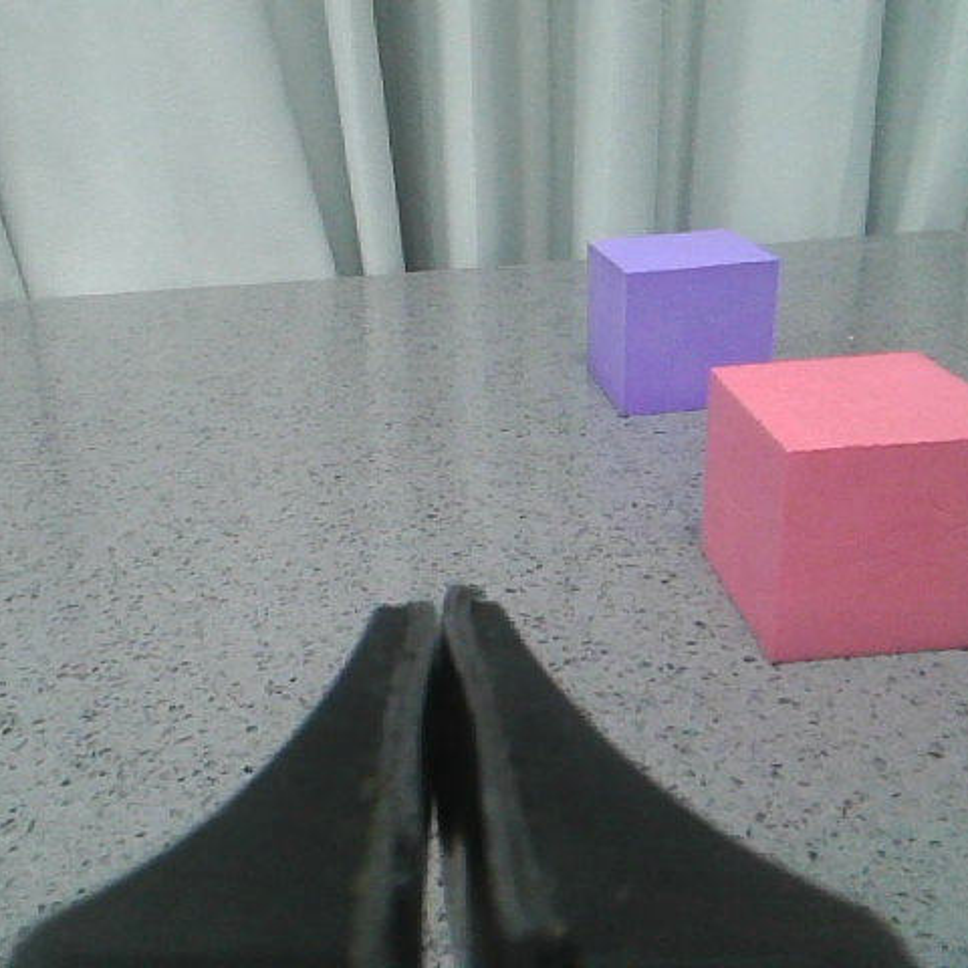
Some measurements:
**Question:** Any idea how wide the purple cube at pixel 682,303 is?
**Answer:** around 3.0 in

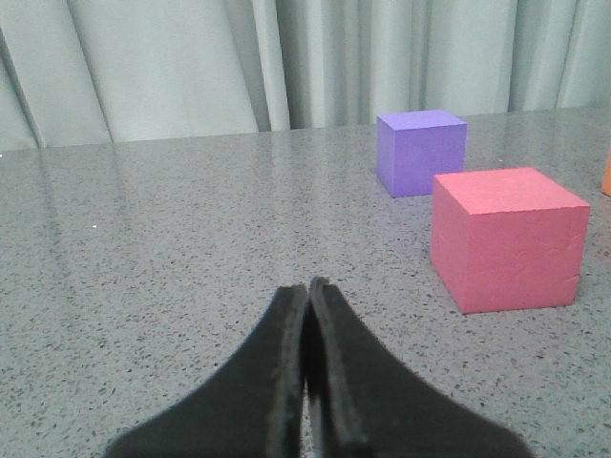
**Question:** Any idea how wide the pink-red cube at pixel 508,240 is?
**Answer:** around 3.2 in

